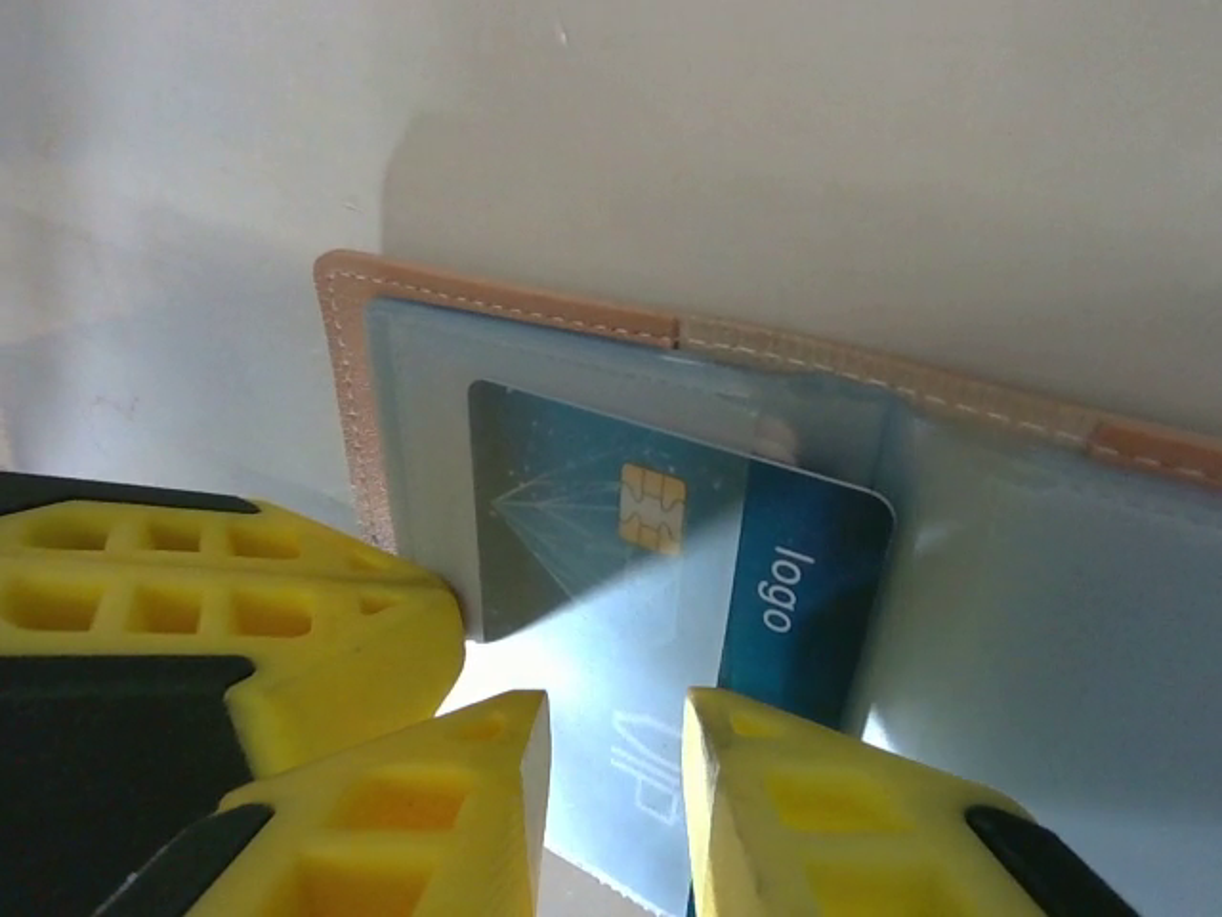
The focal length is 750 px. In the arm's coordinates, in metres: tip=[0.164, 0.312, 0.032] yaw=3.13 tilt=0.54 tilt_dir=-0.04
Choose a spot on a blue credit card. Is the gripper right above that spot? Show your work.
Blue credit card: at (650, 516)
Spot straight below the gripper: (651, 685)
Error right in the image ≈ -0.001 m
Error up in the image ≈ 0.026 m
Image right, in the arm's axes = (cos(yaw), sin(yaw)) = (cos(3.13), sin(3.13)) = (-1.000, 0.012)
Image up, in the arm's axes = (-sin(yaw), cos(yaw)) = (-0.012, -1.000)
Move = error right * image right + error up * image up = -0.001 * (-1.000, 0.012) + 0.026 * (-0.012, -1.000) = (0.001, -0.026) m
Target = tip + move = (0.164, 0.312) + (0.001, -0.026) = (0.165, 0.286) m
Length of the move = sqrt(0.001^2 + (-0.026)^2) = 0.026 m
Lined up (within 0.02 m)? 0.026 >= 0.02, so no
